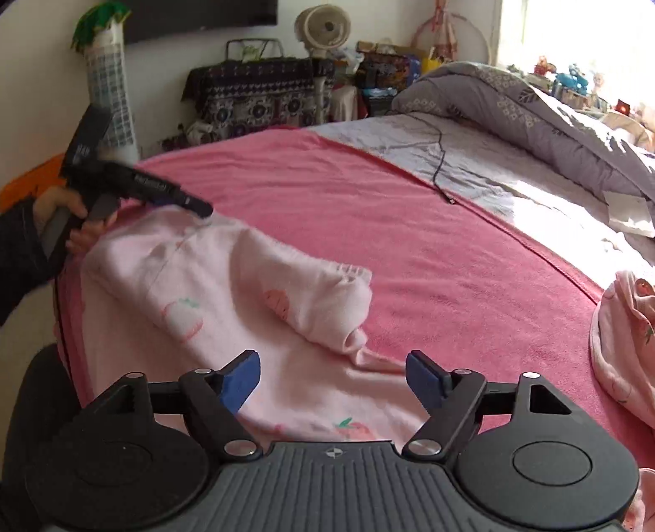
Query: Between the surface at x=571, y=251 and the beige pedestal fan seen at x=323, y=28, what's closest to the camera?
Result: the surface at x=571, y=251
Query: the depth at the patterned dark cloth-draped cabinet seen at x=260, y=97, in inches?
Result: 54.1 in
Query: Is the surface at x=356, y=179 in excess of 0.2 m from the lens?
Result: yes
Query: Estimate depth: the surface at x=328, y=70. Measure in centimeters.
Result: 144.9 cm
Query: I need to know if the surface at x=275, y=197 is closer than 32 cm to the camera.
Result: no
